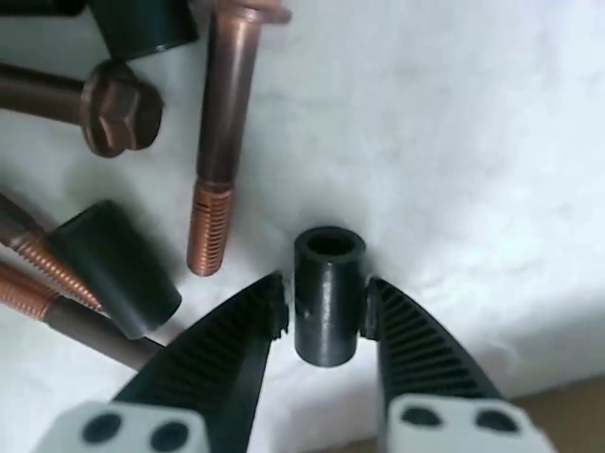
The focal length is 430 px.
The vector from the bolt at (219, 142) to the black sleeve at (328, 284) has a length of four centimetres.
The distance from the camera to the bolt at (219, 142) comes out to ten centimetres.
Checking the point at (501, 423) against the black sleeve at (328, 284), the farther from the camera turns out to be the black sleeve at (328, 284).
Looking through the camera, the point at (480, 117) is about ten centimetres away.
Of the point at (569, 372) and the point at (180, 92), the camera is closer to the point at (180, 92).
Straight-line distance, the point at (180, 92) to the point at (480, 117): seven centimetres.
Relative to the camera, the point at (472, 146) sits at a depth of ten centimetres.
